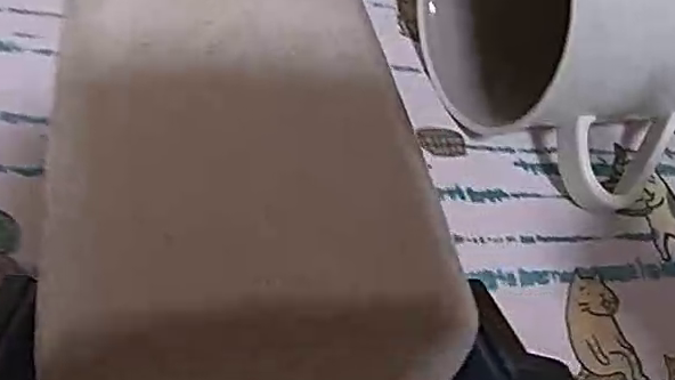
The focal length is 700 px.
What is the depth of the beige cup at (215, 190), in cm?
10.5
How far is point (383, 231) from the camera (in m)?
0.092
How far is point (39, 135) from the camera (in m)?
0.189
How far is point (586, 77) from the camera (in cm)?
17.9
